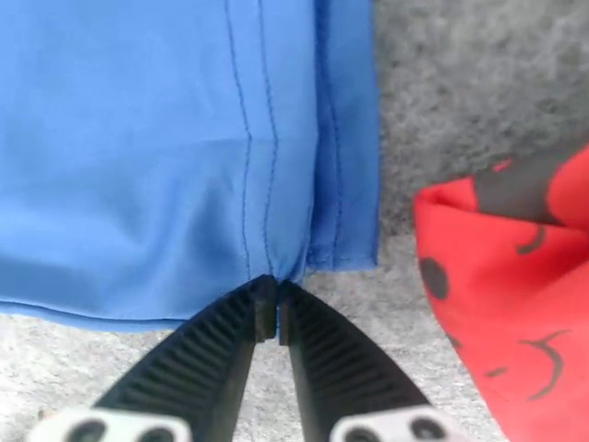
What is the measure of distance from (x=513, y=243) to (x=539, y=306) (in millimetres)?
14

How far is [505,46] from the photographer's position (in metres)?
0.088

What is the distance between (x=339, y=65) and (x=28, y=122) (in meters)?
0.085

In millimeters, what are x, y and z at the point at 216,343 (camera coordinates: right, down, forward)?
(-21, 29, 99)

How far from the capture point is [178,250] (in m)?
0.128

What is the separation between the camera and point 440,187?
0.324ft

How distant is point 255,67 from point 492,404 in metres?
0.111

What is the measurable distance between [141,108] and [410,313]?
0.108 meters

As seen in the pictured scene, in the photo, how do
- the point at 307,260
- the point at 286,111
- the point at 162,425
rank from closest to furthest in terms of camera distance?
the point at 162,425, the point at 286,111, the point at 307,260

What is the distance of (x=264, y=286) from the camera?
0.122 m

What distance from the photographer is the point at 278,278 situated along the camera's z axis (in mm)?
129

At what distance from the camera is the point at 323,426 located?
7.9 cm

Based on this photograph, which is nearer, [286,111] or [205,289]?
[286,111]

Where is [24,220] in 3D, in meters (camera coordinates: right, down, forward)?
(-0.088, 0.000, 0.131)

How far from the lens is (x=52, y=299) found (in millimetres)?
142

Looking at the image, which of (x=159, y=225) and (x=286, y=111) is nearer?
(x=286, y=111)

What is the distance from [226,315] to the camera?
10.9 cm

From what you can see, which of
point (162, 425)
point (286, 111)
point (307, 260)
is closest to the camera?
point (162, 425)

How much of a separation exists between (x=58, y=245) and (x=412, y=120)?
11.6 cm

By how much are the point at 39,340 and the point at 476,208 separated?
0.672ft

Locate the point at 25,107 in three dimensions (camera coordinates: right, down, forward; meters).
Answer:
(-0.074, -0.030, 0.110)

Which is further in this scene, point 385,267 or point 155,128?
point 385,267

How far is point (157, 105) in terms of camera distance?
0.344ft
